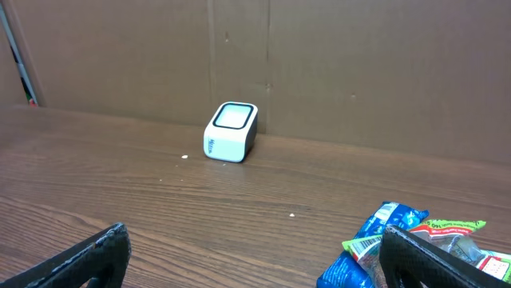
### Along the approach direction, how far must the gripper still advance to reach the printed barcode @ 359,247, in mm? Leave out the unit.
134

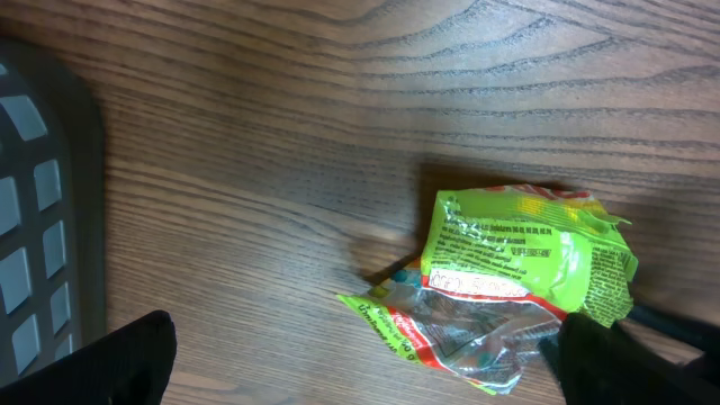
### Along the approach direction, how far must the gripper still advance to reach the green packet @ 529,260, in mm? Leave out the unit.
64

